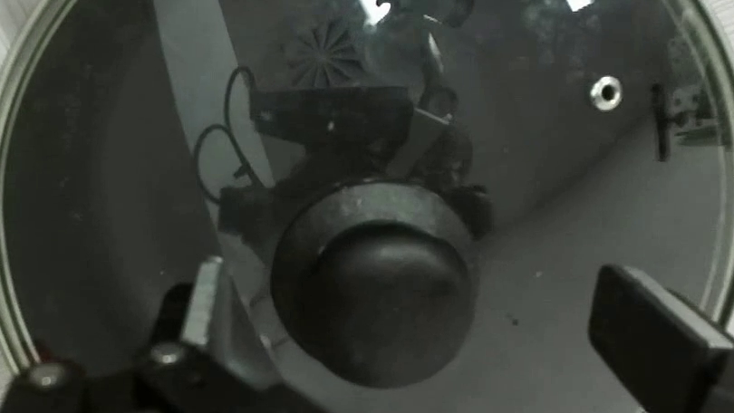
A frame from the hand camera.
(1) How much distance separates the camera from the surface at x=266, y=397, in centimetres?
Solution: 9.6 cm.
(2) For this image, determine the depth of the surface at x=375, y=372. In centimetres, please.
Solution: 16.5 cm.
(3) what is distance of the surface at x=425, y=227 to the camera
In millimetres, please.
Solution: 167 mm.
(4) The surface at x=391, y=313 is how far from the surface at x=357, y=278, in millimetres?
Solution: 12 mm.
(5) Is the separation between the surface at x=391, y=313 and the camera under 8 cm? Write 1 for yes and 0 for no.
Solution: 0
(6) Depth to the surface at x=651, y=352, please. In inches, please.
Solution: 5.7 in.
